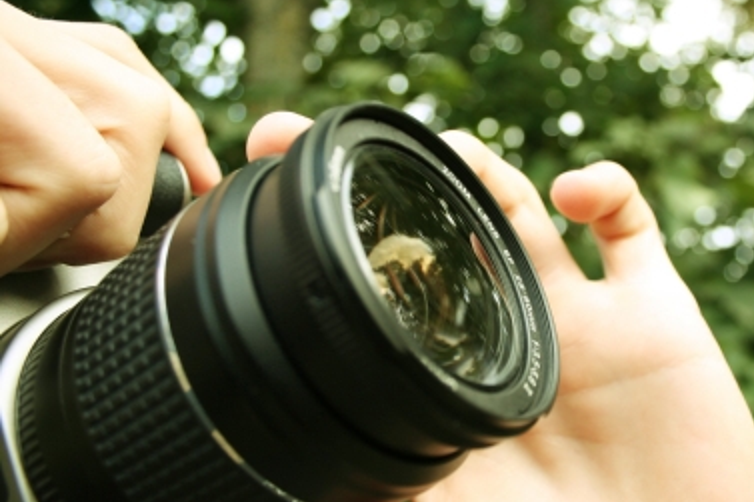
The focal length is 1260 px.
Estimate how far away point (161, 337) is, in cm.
22.6
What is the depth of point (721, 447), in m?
0.301
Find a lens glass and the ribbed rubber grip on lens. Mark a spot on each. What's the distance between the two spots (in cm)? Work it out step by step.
Lens glass: pixel (433, 265), depth ≈ 25.9 cm
Ribbed rubber grip on lens: pixel (155, 451), depth ≈ 22.8 cm
Offset across the image ≈ 5.9 cm
Depth offset = 25.9 - 22.8 = 3.1 cm
Straight-line distance = √(offset across the image² + depth offset²) = √(5.9² + 3.1²) = 6.7 cm
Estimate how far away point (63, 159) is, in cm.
23.5
